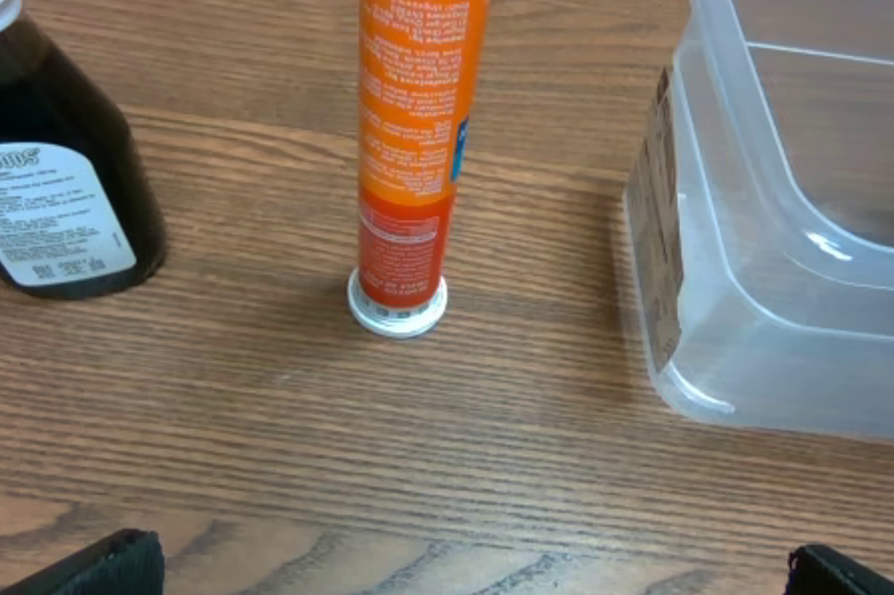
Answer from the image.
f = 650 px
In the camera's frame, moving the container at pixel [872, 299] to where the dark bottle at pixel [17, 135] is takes 205 millimeters to the left, 40 millimeters up and 3 millimeters forward.
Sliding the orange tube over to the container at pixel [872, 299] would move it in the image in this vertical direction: down.
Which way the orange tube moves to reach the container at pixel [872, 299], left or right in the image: right.
